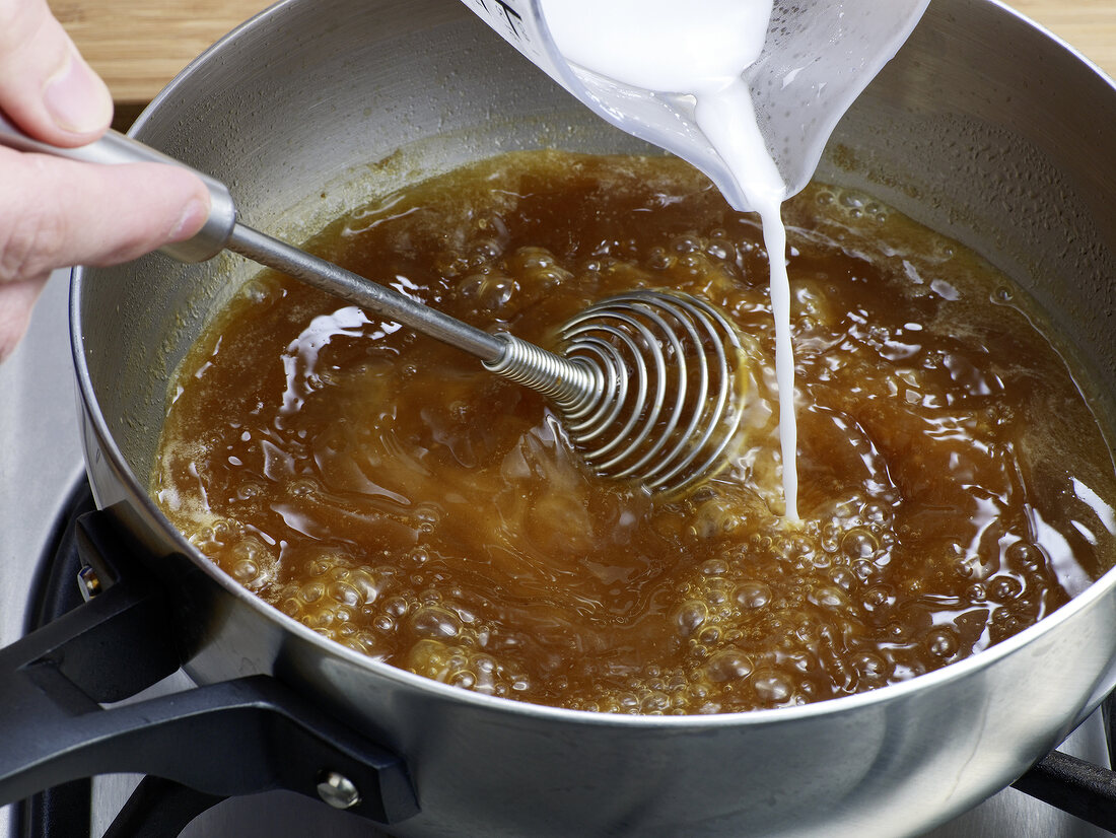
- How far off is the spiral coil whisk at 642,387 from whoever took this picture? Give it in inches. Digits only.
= 18.8
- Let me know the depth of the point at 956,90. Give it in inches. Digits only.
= 20.6
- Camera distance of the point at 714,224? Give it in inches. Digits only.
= 21.2
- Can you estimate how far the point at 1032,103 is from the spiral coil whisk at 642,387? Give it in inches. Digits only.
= 5.6
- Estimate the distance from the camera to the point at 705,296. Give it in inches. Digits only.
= 20.5
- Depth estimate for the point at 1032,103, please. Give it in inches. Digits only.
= 19.8
